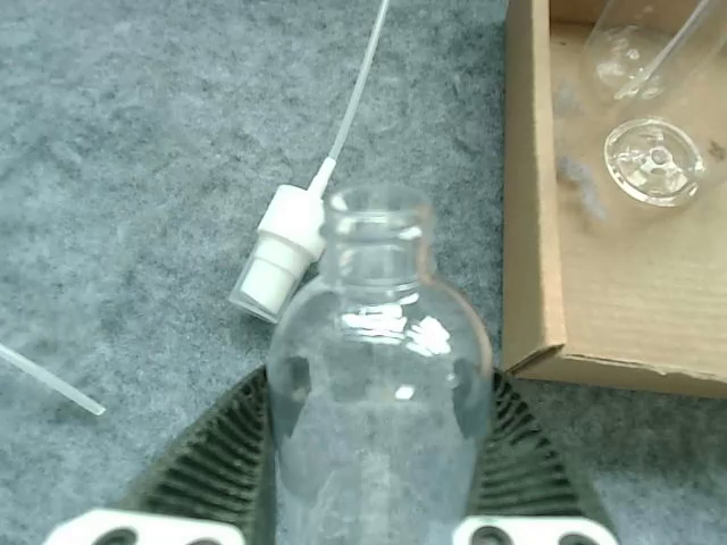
The spot at pixel x=160, y=442 has a depth from the camera of 0.155 meters.
A string stretched from the spot at pixel x=420, y=362 to the spot at pixel x=160, y=442 would measure 0.100 meters.
The camera is separated from the spot at pixel x=609, y=505 by 0.152 meters.
The spot at pixel x=575, y=504 and the spot at pixel x=609, y=252 differ in depth, and the closer of them is the spot at pixel x=575, y=504.
The additional distance from the camera to the spot at pixel x=52, y=211, beyond the spot at pixel x=420, y=362, is 0.083 meters.
Looking through the camera, the spot at pixel x=528, y=301 is about 0.140 meters away.
